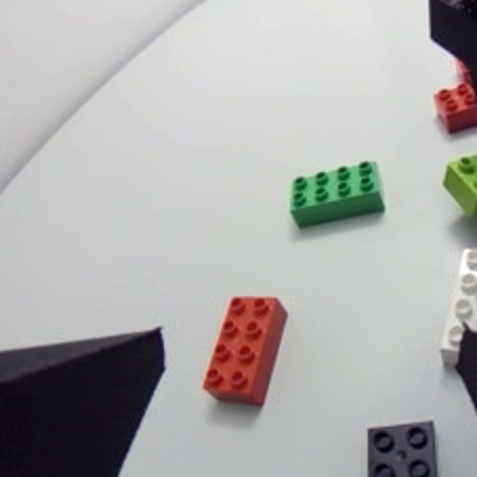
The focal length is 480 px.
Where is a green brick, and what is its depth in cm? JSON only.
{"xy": [337, 194], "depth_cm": 32.2}
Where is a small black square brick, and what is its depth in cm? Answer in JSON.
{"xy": [402, 444], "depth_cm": 19.8}
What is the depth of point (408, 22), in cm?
50.4
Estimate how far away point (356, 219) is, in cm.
32.8
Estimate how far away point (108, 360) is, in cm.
8.3
